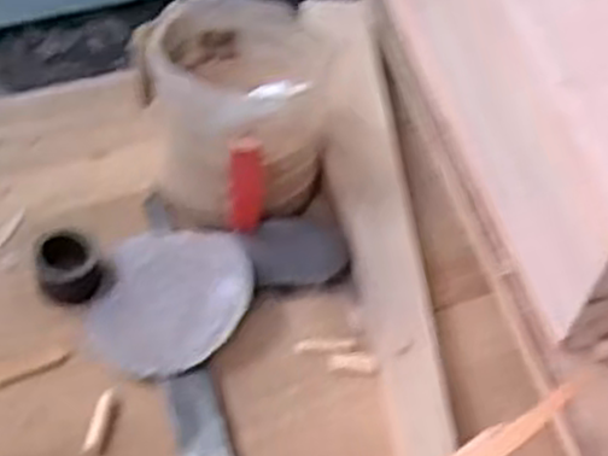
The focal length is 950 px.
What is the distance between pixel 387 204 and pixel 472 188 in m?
0.060

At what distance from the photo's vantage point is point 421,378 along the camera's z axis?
0.602 meters

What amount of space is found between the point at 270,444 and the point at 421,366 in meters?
0.107

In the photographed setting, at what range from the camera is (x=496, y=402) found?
648 millimetres

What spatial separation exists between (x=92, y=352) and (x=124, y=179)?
0.164 m

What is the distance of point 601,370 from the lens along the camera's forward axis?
56.8 cm

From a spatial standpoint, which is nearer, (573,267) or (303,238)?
(573,267)

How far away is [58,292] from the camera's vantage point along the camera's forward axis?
25.41 inches

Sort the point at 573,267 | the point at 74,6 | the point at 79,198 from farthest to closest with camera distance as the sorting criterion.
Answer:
the point at 74,6 → the point at 79,198 → the point at 573,267

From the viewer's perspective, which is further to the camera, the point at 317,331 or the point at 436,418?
the point at 317,331

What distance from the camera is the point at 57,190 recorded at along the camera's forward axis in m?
0.718

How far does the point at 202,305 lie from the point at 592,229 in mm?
251

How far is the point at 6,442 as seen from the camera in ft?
1.902

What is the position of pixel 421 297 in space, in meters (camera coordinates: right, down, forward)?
(0.077, 0.046, 0.629)

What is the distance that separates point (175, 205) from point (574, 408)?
12.38 inches

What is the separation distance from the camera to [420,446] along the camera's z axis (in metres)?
0.569

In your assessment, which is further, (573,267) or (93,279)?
(93,279)

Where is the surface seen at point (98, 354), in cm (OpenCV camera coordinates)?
(-13.4, 8.2, 61.7)

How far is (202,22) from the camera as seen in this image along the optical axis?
0.657 m

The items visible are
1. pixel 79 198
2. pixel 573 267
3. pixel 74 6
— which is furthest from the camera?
pixel 74 6

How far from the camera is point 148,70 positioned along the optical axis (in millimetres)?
622

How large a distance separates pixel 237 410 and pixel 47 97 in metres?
0.329

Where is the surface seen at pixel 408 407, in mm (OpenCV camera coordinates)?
(65, 111, 594)
